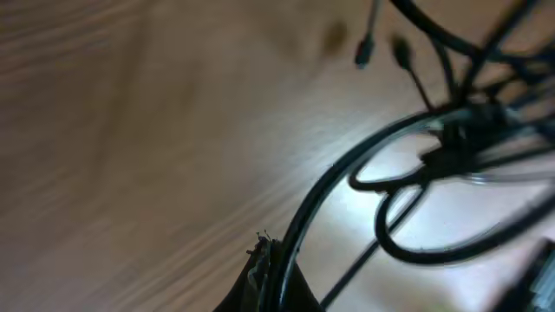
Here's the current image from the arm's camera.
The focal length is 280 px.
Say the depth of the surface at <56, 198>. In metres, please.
The camera is 0.157 metres from the surface at <56, 198>.

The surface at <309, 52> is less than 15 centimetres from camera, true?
No

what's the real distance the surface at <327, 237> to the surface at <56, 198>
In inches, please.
About 7.7 inches, straight-line.

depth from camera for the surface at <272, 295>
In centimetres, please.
The camera is 6.1 centimetres from the surface at <272, 295>.

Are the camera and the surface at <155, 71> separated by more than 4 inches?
Yes

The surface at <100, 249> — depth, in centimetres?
16.8 centimetres, roughly.

